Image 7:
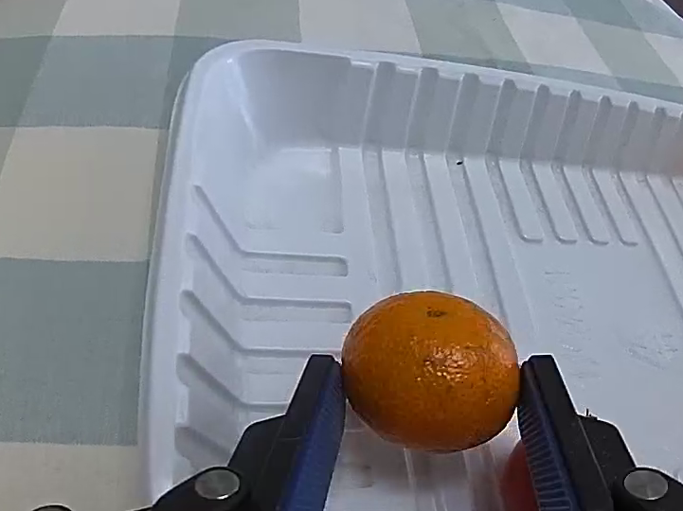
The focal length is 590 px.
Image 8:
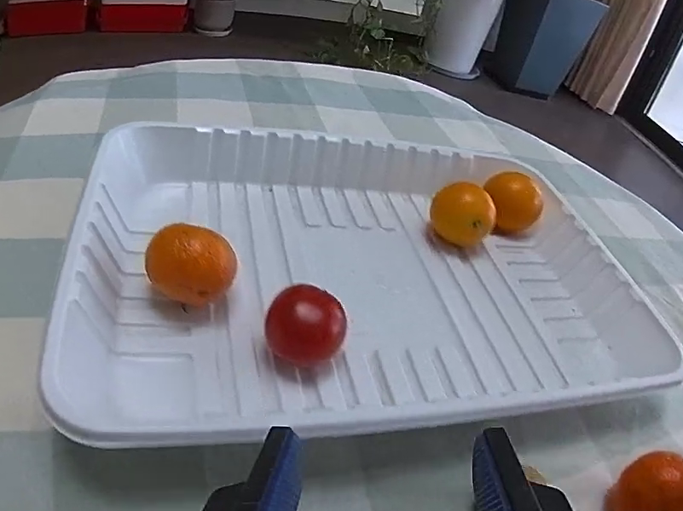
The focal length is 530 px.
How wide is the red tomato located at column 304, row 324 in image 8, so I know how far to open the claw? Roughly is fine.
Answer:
Around 3 cm, I'd say.
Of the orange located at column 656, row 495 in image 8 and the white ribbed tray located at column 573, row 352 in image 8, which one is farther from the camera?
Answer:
the white ribbed tray
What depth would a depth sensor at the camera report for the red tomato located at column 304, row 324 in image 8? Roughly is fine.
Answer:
Around 18 cm.
